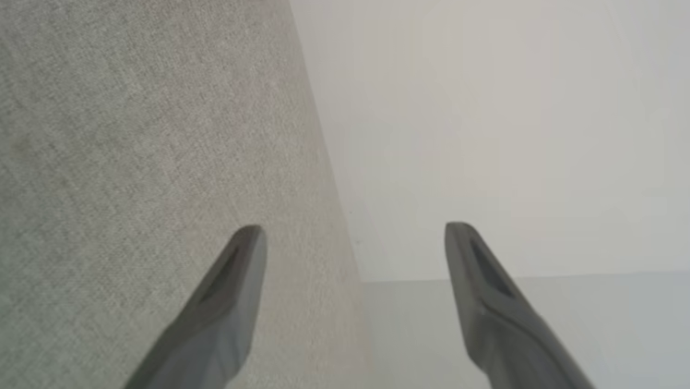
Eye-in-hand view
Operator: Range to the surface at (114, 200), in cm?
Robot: 16.0 centimetres
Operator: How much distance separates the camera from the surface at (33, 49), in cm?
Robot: 13.3 centimetres
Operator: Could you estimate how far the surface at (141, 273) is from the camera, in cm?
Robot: 17.0 centimetres
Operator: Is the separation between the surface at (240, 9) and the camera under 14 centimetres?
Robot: no
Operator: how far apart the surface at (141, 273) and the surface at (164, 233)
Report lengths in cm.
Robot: 1.8 centimetres
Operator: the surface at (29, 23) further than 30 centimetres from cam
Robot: no
